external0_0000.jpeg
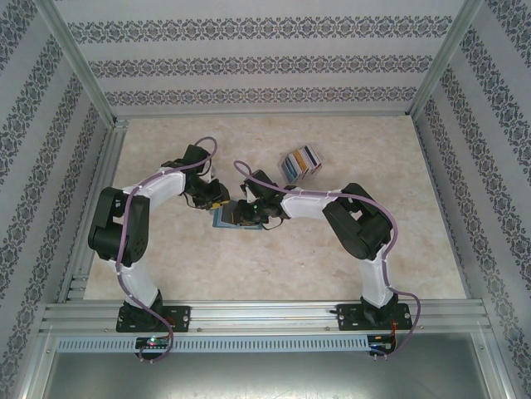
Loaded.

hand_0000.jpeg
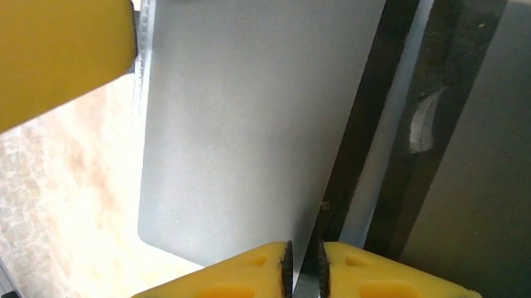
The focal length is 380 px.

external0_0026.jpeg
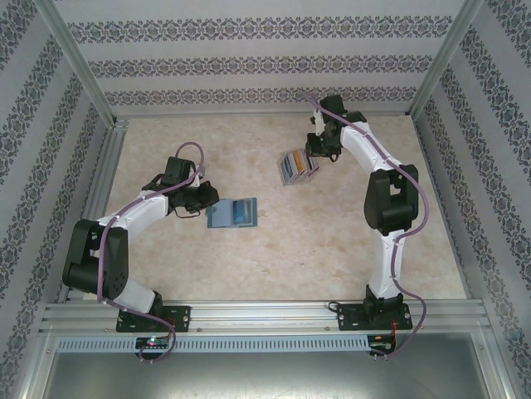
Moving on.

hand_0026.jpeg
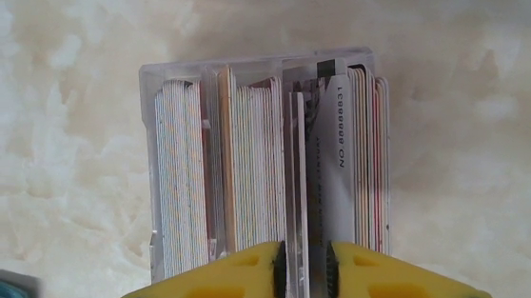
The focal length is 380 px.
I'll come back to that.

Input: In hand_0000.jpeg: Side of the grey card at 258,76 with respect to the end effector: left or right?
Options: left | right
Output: left
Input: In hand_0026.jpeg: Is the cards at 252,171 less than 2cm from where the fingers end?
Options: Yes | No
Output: No
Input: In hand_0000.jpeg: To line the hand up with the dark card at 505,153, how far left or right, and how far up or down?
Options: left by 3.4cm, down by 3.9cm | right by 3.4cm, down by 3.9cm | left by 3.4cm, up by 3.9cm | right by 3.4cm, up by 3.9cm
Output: right by 3.4cm, up by 3.9cm
